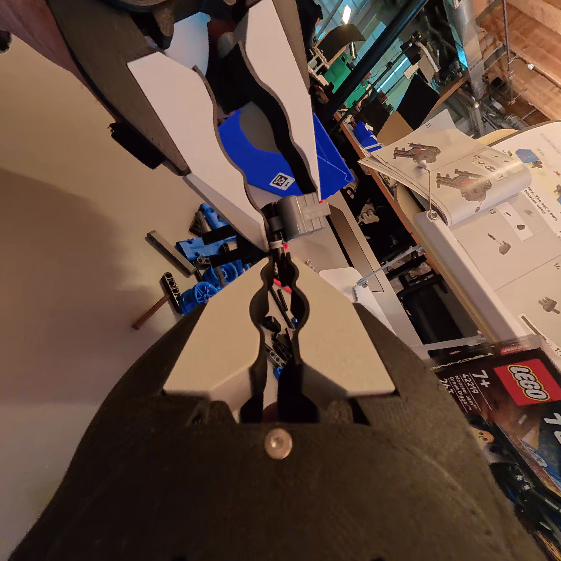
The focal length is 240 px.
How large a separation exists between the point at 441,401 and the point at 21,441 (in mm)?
194

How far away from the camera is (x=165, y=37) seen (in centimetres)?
9.1

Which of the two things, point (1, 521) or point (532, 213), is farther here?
point (532, 213)

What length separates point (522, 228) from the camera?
0.979ft

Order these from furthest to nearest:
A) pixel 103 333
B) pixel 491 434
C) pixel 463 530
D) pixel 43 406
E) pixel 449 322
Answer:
pixel 449 322
pixel 491 434
pixel 103 333
pixel 43 406
pixel 463 530

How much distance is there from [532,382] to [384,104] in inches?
248.95

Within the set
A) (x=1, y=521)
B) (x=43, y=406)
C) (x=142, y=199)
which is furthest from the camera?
(x=142, y=199)

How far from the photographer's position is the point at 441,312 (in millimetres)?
1245

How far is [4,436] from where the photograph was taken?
12.0 cm

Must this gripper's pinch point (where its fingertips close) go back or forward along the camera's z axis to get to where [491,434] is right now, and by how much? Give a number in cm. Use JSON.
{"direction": "forward", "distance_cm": 4.2}

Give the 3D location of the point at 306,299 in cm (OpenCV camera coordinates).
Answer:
(1.1, 0.8, 9.7)

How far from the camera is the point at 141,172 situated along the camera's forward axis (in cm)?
26.3

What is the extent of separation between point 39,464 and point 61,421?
1.9cm

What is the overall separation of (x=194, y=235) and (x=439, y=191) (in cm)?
30.9

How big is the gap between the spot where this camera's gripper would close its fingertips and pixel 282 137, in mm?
69

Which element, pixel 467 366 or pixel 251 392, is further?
pixel 467 366

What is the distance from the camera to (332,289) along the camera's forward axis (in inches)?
4.05

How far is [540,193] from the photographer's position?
316 millimetres

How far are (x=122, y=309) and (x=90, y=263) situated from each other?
44mm

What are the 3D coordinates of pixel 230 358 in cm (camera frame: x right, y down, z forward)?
(-1.5, 2.4, 7.2)

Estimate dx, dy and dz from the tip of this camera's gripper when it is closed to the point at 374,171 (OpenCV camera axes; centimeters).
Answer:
(73.2, -82.9, 167.8)

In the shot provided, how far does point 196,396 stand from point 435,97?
2.153 meters

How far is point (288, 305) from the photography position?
31.2cm

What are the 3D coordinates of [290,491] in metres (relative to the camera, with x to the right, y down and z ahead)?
(0.002, 0.038, 0.043)

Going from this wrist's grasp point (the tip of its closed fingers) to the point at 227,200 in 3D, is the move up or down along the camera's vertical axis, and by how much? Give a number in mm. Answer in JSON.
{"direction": "up", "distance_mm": 26}

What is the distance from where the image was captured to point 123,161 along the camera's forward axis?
25.4 cm

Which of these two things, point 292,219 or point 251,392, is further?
point 292,219
